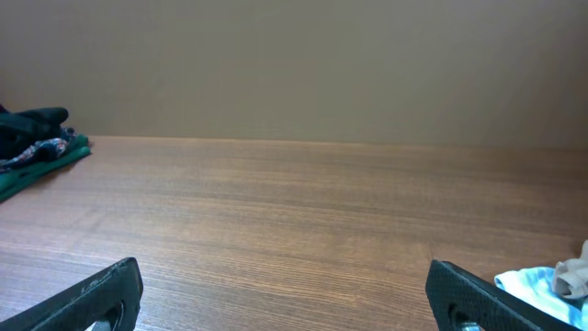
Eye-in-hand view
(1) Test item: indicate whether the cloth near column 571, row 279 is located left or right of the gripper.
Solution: right
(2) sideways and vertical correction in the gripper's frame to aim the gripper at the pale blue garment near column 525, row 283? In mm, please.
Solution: right: 219 millimetres, down: 144 millimetres
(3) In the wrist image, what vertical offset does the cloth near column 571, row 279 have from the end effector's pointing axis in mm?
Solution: down: 133 millimetres
